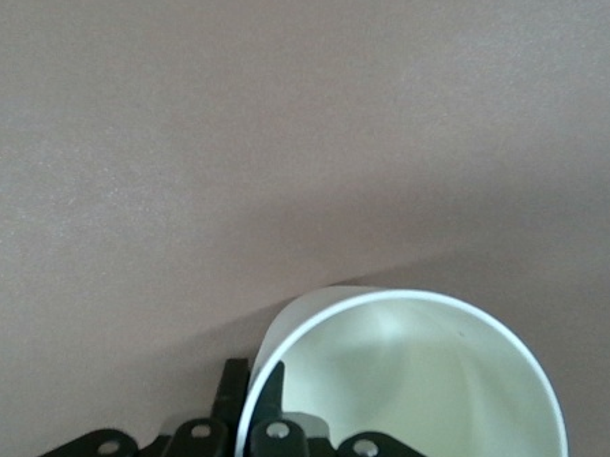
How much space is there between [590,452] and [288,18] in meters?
0.208

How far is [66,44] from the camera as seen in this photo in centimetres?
19.4

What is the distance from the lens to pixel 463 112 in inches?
8.19

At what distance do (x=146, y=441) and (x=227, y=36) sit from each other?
157 millimetres

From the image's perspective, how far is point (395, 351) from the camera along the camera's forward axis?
19.8 cm

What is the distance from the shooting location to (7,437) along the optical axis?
19.6 cm

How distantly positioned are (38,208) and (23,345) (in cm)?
5.2

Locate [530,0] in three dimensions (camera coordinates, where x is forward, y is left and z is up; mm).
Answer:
(209, -89, 91)

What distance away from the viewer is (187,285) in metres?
0.200

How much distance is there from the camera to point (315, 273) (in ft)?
0.670

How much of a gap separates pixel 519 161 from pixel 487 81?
0.112 feet

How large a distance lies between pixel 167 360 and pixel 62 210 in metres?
0.069

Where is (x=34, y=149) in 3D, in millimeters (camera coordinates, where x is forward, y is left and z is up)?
(194, 102, 30)

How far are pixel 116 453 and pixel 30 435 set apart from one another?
10.9 cm

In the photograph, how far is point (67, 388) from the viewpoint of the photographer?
0.197 m

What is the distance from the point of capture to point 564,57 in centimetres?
21.1

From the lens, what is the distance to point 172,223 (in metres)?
0.199

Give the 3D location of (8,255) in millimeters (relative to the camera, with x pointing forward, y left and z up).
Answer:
(194, 111, -10)
